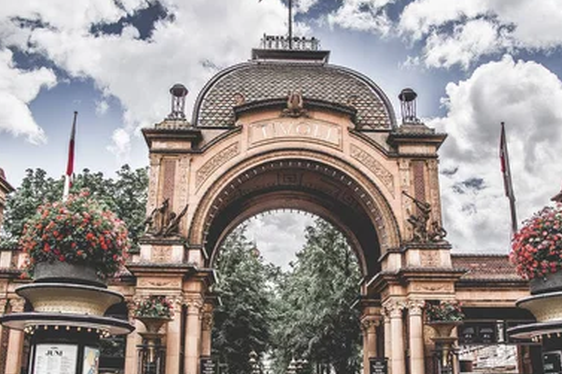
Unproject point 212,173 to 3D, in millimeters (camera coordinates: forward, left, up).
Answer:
(18919, 2275, 439)

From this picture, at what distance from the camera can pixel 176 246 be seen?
17.6m

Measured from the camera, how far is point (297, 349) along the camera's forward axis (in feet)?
95.4

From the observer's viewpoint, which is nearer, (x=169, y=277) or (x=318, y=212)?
(x=169, y=277)

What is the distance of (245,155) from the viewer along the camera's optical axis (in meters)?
19.1

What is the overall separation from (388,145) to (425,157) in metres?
1.33

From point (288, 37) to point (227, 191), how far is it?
7.89 metres

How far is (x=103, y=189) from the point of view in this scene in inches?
1256

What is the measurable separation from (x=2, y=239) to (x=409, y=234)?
22.7 meters

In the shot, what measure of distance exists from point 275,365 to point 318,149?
2908cm

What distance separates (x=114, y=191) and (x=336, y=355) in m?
15.3

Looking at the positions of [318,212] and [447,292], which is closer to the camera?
[447,292]

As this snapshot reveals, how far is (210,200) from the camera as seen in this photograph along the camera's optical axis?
18730 mm

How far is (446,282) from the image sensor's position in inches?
683

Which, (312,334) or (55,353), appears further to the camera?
(312,334)

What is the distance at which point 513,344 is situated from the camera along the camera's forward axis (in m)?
20.0

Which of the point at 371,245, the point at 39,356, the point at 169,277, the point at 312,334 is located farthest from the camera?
the point at 312,334

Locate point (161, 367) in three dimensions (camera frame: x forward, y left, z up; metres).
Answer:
(16.48, 3.49, -5.28)

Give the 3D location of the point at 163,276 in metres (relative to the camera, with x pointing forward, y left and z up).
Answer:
(17.15, 3.57, -2.71)

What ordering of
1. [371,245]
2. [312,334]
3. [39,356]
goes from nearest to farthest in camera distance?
[39,356], [371,245], [312,334]

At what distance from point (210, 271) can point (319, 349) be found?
11.6 metres

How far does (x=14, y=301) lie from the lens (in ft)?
62.5

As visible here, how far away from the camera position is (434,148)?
63.9ft
